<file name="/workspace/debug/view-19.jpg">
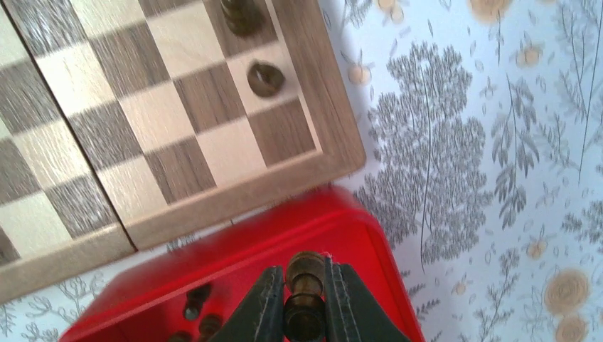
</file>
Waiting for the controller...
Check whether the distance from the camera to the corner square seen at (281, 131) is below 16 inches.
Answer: Yes.
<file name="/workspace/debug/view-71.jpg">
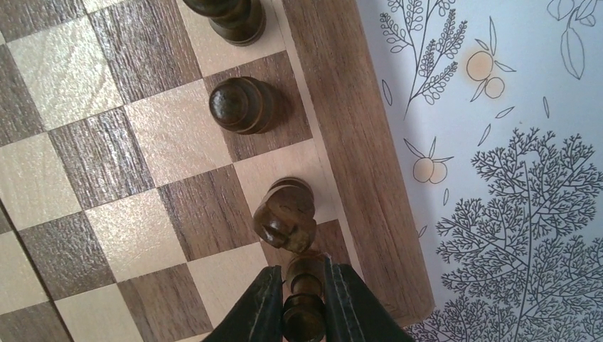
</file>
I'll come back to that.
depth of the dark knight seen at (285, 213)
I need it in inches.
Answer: 3 inches.
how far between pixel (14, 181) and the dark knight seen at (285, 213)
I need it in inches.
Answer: 4 inches.
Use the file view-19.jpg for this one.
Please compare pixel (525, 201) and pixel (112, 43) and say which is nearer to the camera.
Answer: Pixel (112, 43).
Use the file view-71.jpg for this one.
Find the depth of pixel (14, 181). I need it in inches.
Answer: 4 inches.
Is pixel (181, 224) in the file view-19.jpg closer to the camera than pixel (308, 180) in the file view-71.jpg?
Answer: No.
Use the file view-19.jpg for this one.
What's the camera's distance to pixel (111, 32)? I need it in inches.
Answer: 6 inches.
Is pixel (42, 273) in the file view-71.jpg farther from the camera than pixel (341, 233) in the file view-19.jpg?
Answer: No.
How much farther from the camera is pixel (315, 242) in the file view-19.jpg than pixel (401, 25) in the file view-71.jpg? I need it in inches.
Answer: 4 inches.
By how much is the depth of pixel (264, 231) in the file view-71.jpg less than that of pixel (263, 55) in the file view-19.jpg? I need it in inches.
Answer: 3 inches.
